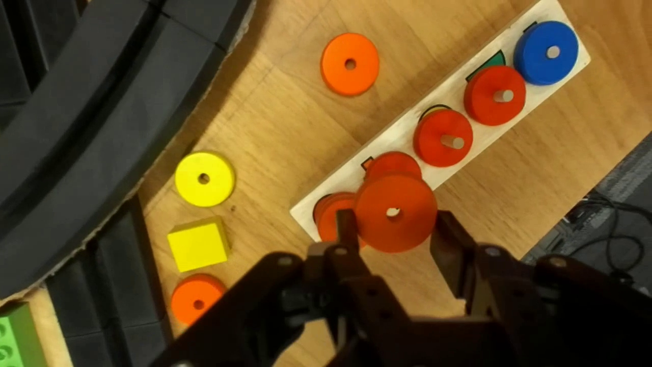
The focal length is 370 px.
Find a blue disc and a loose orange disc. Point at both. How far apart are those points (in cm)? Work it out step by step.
Blue disc: pixel (540, 61), depth ~ 22.7 cm
Loose orange disc: pixel (338, 74), depth ~ 23.2 cm
Difference in the image plane ~ 12.3 cm
Depth difference = 23.2 - 22.7 = 0.5 cm
Total distance = sqrt(difference in the image plane**2 + depth difference**2) = sqrt(12.3**2 + 0.5**2) = 12.3 cm
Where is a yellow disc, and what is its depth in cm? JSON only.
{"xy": [203, 193], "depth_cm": 24.1}
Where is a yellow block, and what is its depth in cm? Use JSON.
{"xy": [198, 244], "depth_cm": 24.3}
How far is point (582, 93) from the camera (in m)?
0.26
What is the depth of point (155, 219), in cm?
25.3
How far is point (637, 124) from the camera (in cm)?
26.7
